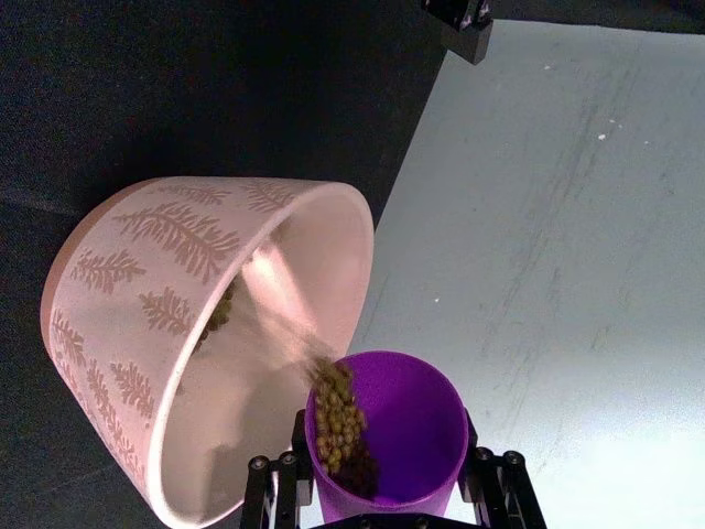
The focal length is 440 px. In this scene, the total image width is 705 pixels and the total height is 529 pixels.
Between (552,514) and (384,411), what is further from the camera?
(552,514)

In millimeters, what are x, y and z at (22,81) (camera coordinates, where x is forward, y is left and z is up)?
(125, 96, 53)

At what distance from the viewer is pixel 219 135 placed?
0.665 ft

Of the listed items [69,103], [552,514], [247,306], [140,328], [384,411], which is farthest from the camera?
[552,514]

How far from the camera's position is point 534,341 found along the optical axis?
2.160ft

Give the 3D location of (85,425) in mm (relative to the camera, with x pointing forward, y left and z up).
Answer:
(193, 120, -72)

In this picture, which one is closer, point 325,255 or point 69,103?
point 69,103

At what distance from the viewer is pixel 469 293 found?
0.694 meters

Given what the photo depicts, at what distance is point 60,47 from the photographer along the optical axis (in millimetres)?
130

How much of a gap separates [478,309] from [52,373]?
61.0 centimetres

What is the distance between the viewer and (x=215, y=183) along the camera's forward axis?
0.154m

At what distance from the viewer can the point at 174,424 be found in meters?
0.183

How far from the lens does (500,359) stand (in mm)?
671

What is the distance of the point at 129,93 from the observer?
0.154 m

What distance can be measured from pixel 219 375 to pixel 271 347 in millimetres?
29

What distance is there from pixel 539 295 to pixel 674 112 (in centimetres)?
33.2

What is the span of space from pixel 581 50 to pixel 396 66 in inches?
19.86

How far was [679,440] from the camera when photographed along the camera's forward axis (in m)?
0.590

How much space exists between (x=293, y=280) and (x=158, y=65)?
114mm

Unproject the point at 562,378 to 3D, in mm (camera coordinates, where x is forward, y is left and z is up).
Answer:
(642, -313, -169)

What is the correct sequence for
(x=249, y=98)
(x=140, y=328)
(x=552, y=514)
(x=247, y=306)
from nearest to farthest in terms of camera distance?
(x=140, y=328)
(x=249, y=98)
(x=247, y=306)
(x=552, y=514)

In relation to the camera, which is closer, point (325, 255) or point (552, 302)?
point (325, 255)

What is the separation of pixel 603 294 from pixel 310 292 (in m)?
0.568
